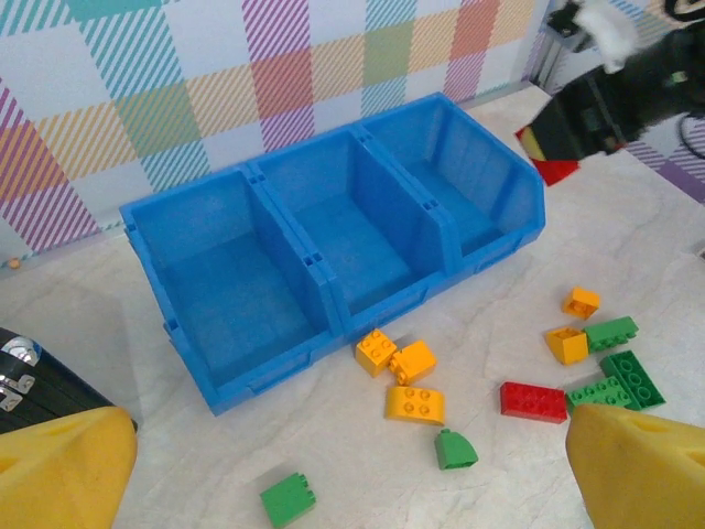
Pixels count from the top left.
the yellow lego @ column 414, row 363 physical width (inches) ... 1.8
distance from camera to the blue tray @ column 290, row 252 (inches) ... 18.6
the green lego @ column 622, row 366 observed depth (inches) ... 19.3
